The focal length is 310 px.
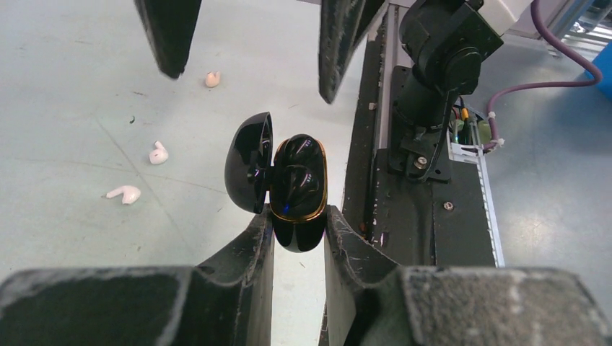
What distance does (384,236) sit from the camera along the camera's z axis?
29.7 centimetres

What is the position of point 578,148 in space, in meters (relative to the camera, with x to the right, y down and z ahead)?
(0.353, -0.033, 0.401)

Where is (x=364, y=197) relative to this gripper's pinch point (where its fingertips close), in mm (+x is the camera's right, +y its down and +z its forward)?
(63, 9, 188)

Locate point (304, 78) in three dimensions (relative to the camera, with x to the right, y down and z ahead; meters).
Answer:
(-0.006, -0.133, 0.433)

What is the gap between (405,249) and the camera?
29.1 cm

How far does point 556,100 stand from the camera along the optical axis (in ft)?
1.513

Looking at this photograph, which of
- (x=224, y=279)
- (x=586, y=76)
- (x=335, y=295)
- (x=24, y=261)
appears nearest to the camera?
(x=224, y=279)

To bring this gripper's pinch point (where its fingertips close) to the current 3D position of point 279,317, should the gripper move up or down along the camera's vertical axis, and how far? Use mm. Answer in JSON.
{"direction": "down", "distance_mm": 98}

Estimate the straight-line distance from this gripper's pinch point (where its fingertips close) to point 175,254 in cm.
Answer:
17.3

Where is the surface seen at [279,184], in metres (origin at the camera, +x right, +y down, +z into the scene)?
(-0.011, 0.004, 0.121)

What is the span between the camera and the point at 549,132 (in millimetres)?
415

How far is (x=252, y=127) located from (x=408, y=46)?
25.4cm

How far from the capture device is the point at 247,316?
0.209 feet

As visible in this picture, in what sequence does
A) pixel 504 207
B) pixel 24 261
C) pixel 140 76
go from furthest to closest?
pixel 140 76
pixel 504 207
pixel 24 261

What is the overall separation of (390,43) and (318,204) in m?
0.471

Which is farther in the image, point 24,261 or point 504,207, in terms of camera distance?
point 504,207

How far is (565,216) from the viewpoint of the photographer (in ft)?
1.093

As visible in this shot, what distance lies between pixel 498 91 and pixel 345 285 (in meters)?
0.502

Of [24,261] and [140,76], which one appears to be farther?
[140,76]

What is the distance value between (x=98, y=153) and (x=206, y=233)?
6.00 inches

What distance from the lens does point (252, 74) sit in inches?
16.73

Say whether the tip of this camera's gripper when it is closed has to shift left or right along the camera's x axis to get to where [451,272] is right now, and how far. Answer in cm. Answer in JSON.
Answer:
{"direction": "right", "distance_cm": 1.8}

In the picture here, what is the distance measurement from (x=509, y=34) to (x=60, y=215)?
2.388ft

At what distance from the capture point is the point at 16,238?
26.2 cm

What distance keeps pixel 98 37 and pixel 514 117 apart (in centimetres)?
59.7

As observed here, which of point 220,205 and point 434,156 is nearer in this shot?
point 220,205

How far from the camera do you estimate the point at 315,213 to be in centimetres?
11.5
